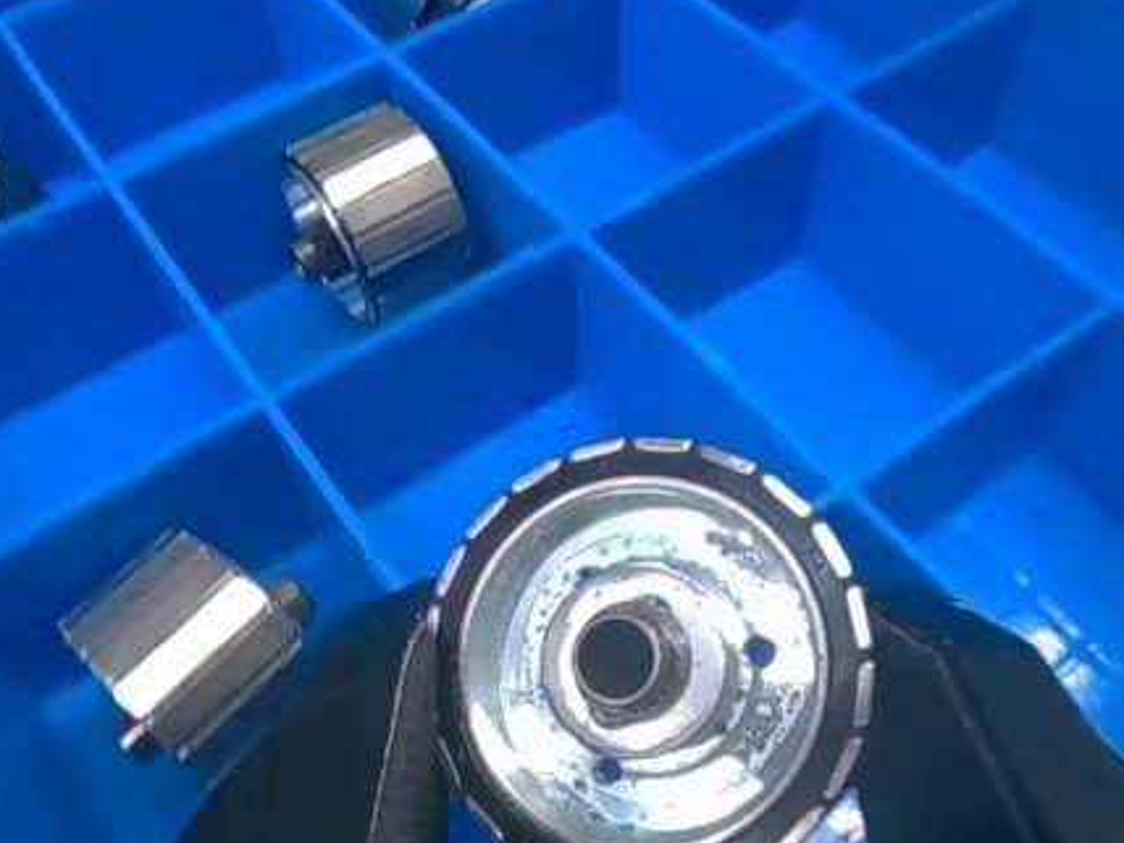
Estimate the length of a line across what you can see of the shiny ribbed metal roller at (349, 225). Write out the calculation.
Physical size ≈ 2.9 cm
Edge pixels: (292, 253), (450, 178)
Size in the image = √((450 - 292)² + (253 - 178)²) = 175 px
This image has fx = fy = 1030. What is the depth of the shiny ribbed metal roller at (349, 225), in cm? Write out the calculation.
Distance from the camera = focal length · physical size / size in the image = 1030 · 2.9 / 175 = 17.1 cm
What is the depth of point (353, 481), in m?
0.157
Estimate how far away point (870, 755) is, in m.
0.093
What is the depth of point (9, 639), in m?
0.132
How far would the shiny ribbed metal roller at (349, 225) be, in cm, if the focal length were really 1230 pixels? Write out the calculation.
Distance from the camera = focal length · physical size / size in the image = 1230 · 2.9 / 175 = 20.4 cm
